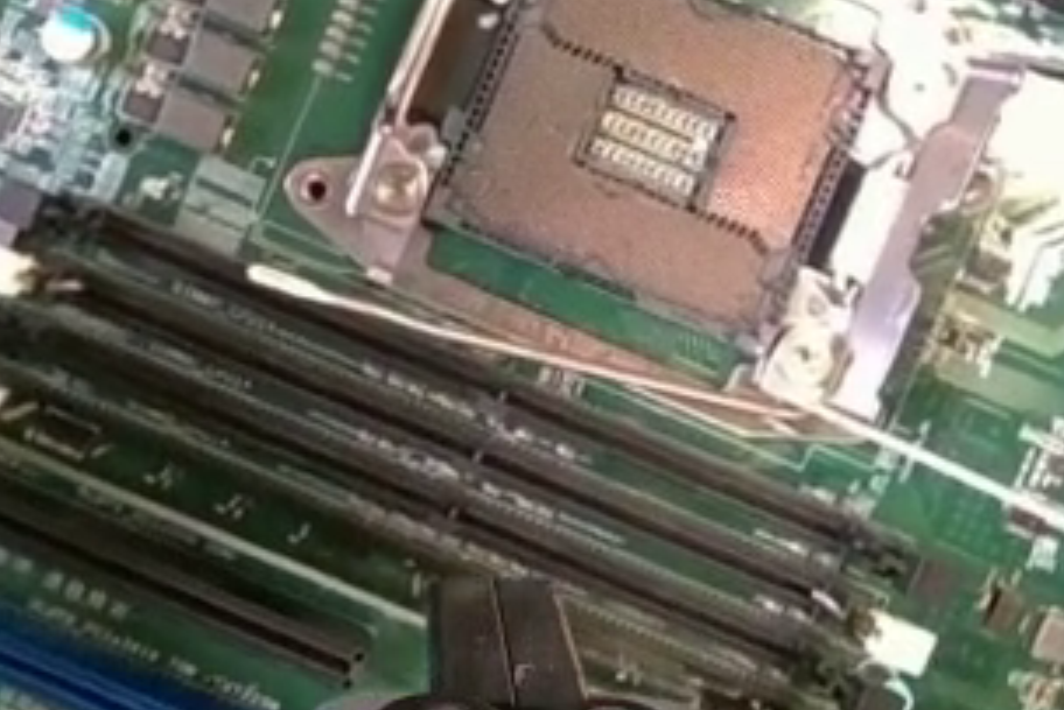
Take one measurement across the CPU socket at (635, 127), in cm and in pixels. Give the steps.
Physical size ≈ 5.9 cm
Edges: (487, 65), (825, 208)
Apparent size = √((825 − 487)² + (208 − 65)²) = 367 px
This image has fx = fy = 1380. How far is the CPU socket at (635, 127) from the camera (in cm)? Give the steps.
Depth = focal length × physical size ÷ apparent size = 1380 × 5.9 ÷ 367 = 22.2 cm
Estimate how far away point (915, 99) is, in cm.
21.8
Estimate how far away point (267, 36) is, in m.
0.224
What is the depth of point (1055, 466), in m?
0.221
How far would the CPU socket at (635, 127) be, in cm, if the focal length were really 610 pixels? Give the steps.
Depth = focal length × physical size ÷ apparent size = 610 × 5.9 ÷ 367 = 9.8 cm
